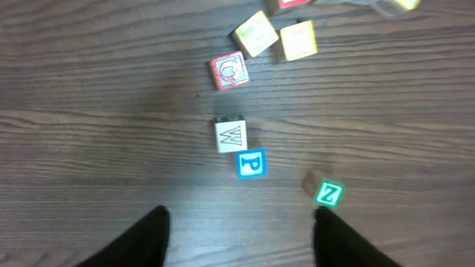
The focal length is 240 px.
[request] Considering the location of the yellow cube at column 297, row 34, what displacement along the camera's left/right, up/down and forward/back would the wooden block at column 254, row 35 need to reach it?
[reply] Right 3.9 centimeters; up 0.3 centimeters; forward 0.4 centimeters.
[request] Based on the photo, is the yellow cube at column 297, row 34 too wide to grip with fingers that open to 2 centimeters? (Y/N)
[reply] Y.
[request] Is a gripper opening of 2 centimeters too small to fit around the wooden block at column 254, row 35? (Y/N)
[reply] Y.
